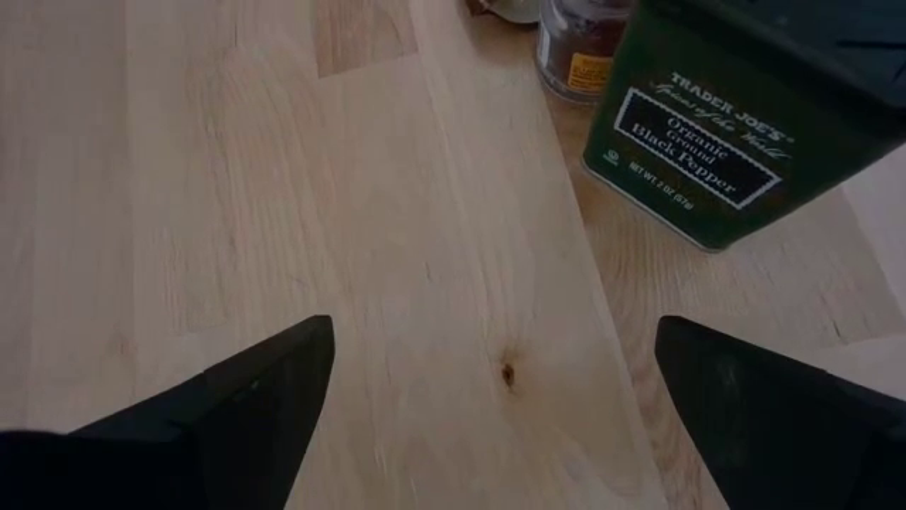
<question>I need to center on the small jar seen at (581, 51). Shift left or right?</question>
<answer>right</answer>
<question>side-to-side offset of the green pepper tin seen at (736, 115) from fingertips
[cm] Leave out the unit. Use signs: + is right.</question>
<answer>+5.2</answer>
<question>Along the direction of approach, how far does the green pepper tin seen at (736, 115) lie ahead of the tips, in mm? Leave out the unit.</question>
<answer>10</answer>
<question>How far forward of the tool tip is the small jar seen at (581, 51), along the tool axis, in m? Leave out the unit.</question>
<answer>0.064</answer>
